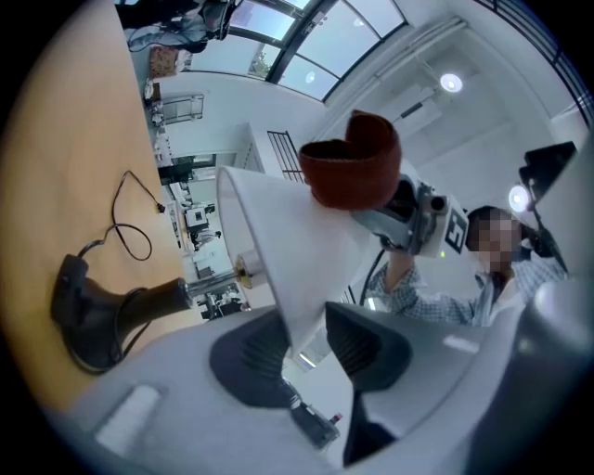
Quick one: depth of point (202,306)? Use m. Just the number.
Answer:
1.836
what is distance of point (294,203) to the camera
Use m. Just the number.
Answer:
0.108
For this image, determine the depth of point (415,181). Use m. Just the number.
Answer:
0.140
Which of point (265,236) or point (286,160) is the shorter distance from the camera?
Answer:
point (265,236)
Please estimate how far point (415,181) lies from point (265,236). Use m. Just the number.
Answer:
0.187
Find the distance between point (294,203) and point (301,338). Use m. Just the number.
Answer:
0.109
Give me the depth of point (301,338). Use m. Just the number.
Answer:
0.098
